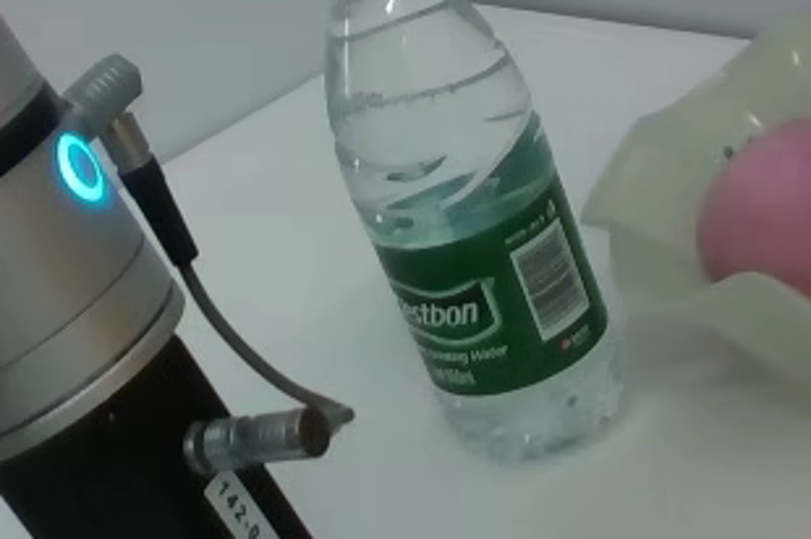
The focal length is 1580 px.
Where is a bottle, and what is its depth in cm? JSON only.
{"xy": [446, 163], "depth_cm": 44.5}
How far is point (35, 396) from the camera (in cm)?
28.4
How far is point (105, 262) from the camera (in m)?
0.290
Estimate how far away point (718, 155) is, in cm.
53.0
